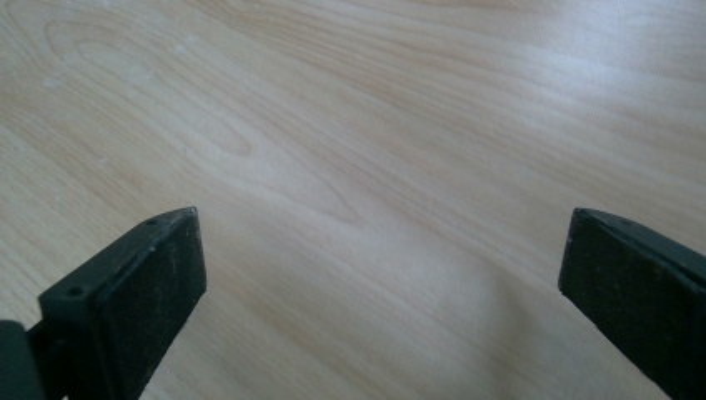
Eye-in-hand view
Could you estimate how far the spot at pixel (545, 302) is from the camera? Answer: Approximately 10.9 cm.
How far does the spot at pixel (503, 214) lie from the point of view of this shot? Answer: It's 12.2 cm away.
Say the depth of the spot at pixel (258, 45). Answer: The camera is 16.0 cm from the spot at pixel (258, 45).
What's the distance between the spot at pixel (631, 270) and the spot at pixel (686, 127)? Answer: 10.6 cm
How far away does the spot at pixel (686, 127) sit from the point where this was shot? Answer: It's roughly 13.7 cm from the lens.
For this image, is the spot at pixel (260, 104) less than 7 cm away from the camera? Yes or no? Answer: no
